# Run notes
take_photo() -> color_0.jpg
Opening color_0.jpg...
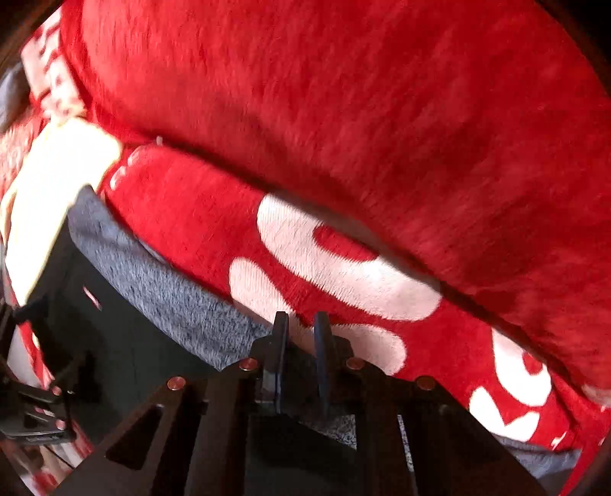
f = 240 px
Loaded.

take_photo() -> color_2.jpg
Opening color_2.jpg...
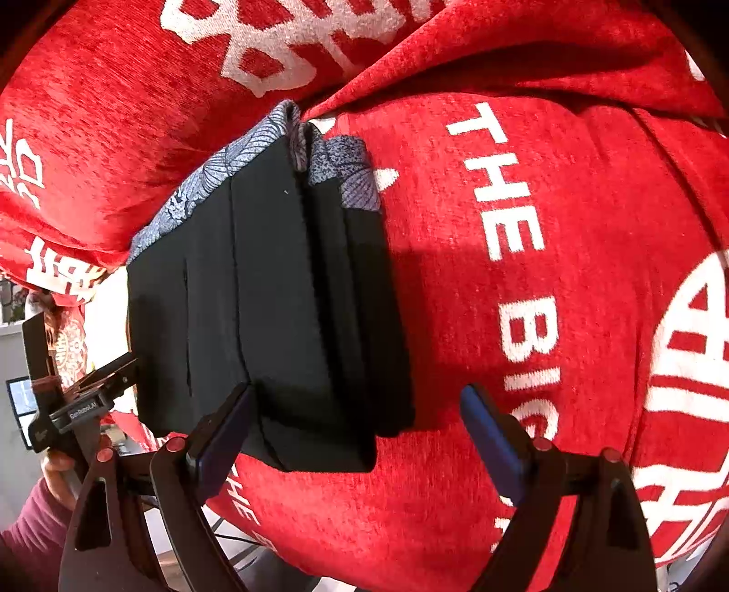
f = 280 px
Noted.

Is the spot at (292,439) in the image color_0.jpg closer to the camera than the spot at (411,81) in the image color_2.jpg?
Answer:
Yes
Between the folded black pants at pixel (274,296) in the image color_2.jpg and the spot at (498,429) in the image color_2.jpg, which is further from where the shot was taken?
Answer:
The folded black pants at pixel (274,296) in the image color_2.jpg
